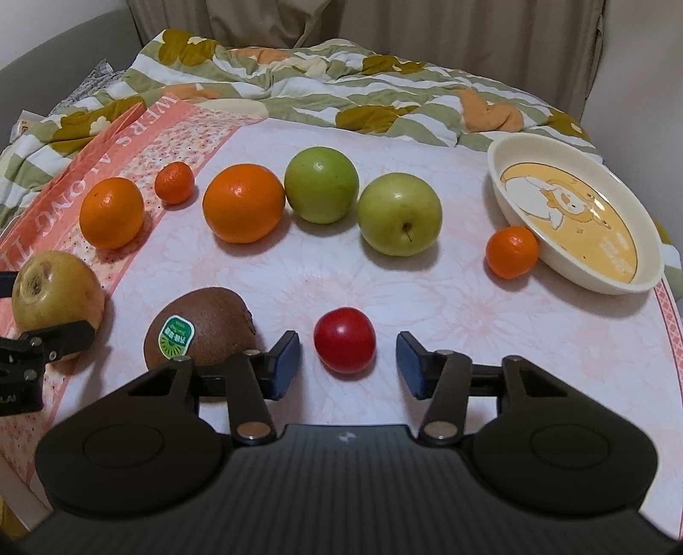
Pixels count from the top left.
How much is the width of the red tomato (centimeters)? Just the number.
Answer: 3.0
I want the one farther from the camera, the bowl or the red tomato.
Answer: bowl
